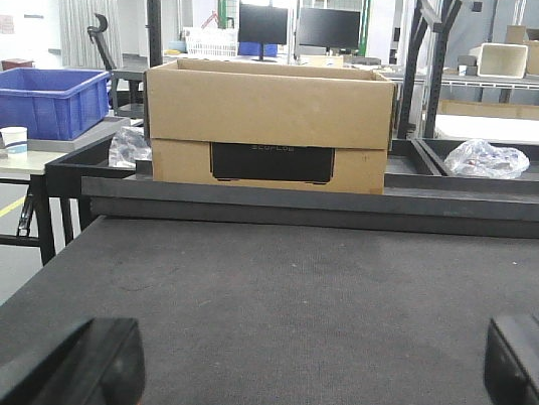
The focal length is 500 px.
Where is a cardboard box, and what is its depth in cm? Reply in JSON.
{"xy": [266, 121], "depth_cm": 95.9}
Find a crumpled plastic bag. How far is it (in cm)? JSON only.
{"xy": [488, 159], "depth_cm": 177.0}
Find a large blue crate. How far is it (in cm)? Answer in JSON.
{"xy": [50, 98], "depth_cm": 151.5}
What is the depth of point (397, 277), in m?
0.820
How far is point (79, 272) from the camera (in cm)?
77.7
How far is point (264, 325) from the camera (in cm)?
66.9
